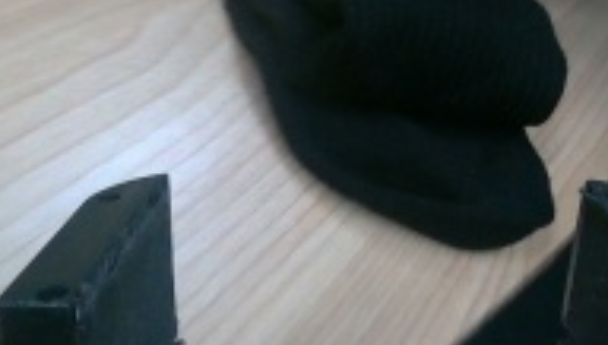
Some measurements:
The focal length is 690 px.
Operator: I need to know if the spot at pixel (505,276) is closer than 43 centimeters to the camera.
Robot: Yes.
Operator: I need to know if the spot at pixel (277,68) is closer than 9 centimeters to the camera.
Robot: No.
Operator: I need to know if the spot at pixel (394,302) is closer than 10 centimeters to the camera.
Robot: No.
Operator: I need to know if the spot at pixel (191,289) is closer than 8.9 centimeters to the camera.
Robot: No.
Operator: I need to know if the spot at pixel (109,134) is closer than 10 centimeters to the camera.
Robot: No.
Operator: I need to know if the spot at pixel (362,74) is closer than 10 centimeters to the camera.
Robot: No.
